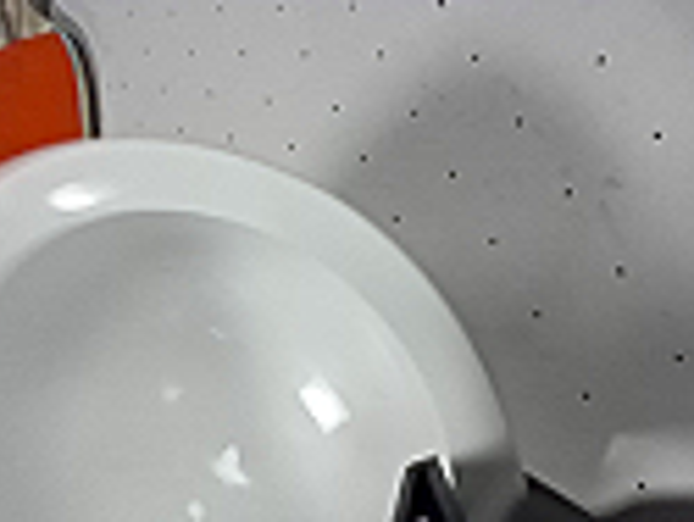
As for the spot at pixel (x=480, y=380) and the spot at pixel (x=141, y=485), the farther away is the spot at pixel (x=141, y=485).
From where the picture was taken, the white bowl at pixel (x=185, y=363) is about 15 cm away.
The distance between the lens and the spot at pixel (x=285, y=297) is 13 cm.
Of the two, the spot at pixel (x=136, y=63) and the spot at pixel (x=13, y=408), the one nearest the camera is the spot at pixel (x=13, y=408).
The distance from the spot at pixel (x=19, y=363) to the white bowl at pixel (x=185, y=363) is 4 cm.
